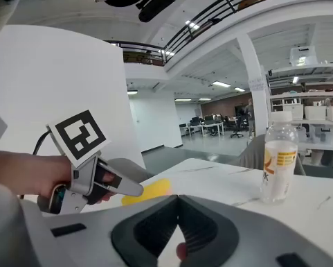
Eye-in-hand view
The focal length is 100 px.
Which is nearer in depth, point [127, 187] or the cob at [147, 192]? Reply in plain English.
It's point [127, 187].
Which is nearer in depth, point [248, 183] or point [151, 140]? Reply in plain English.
It's point [248, 183].
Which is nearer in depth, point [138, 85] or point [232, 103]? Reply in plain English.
It's point [138, 85].
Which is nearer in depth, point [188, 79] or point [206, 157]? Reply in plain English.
It's point [206, 157].
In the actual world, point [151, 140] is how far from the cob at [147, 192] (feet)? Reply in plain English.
The distance is about 13.5 feet.
